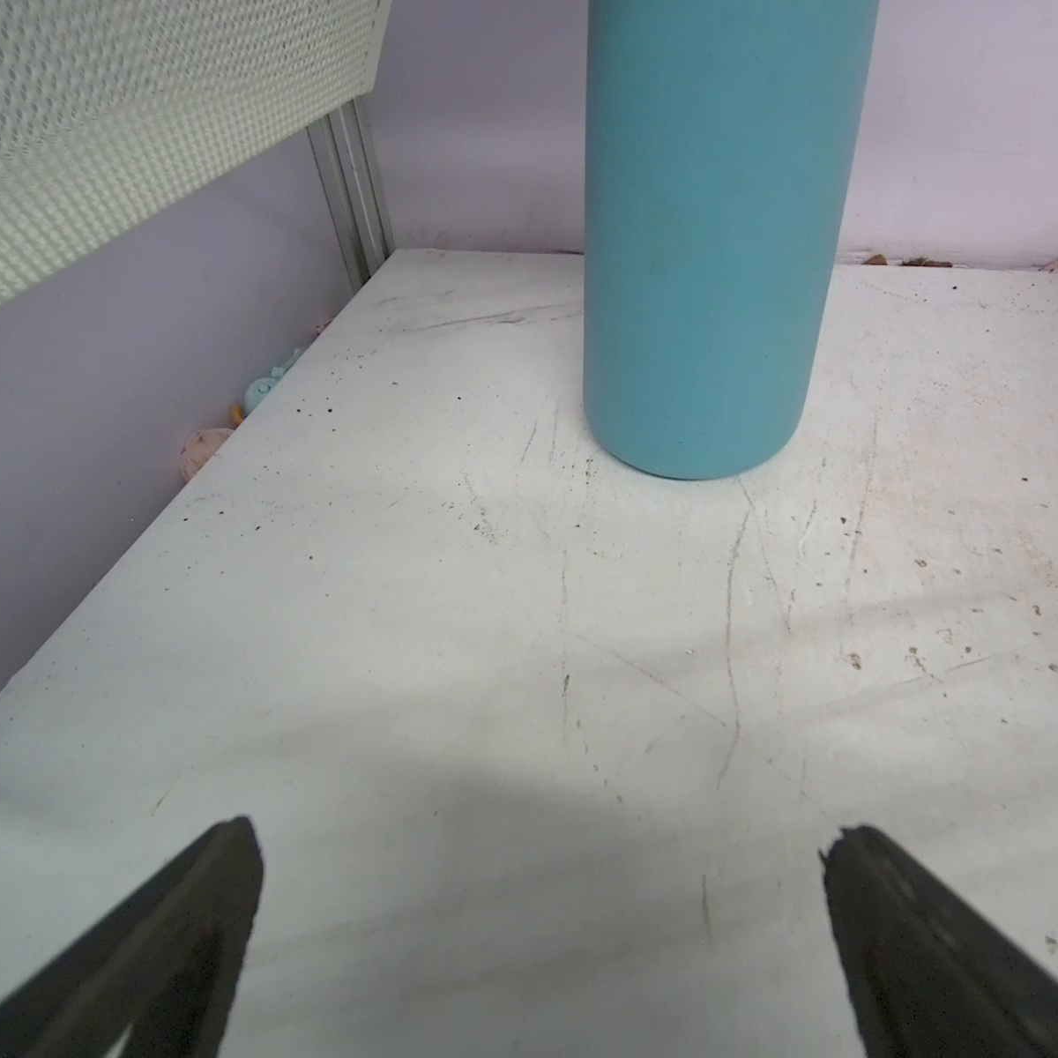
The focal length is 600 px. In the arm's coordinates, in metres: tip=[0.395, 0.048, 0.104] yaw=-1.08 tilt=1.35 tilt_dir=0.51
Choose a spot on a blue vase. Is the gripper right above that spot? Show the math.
Blue vase: at (726, 85)
Spot straight below the gripper: (574, 1010)
Gap right in the picture ~ 0.054 m
Gap up in the picture ~ 0.158 m
Picture right, in the arm's axes = (cos(yaw), sin(yaw)) = (cos(-1.08), sin(-1.08)) = (0.471, -0.882)
Picture up, in the arm's axes = (-sin(yaw), cos(yaw)) = (0.882, 0.471)
Move = gap right * picture right + gap up * picture up = 0.054 * (0.471, -0.882) + 0.158 * (0.882, 0.471) = (0.165, 0.027) m
Target = tip + move = (0.395, 0.048) + (0.165, 0.027) = (0.560, 0.075) m
Distance to move = sqrt(0.165**2 + 0.027**2) = 0.167 m
Lined up (within 0.02 m)? 0.167 >= 0.02, so no
